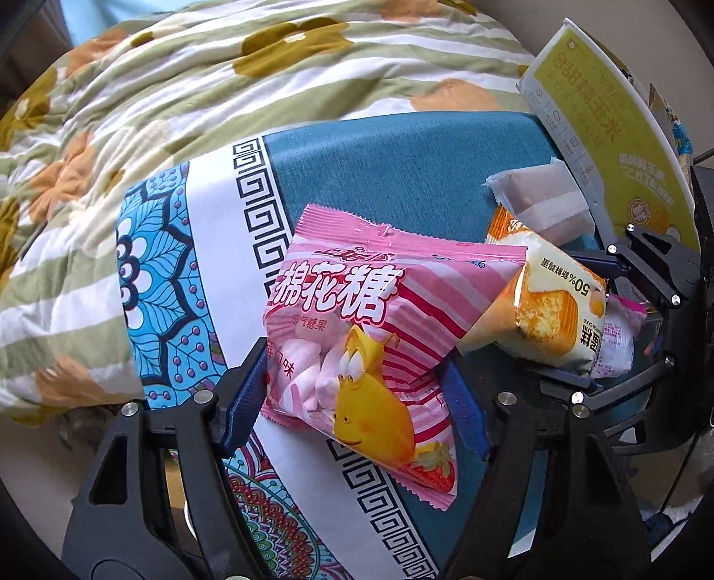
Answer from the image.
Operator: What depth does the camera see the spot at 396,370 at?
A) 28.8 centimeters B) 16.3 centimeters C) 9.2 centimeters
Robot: C
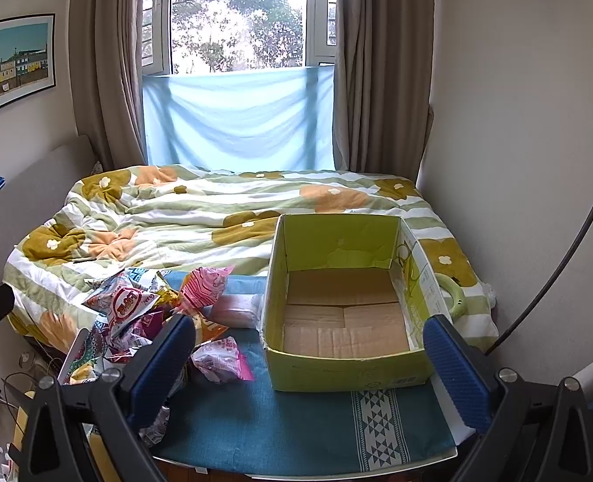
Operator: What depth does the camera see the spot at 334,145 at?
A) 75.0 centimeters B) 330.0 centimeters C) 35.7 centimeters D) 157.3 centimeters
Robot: D
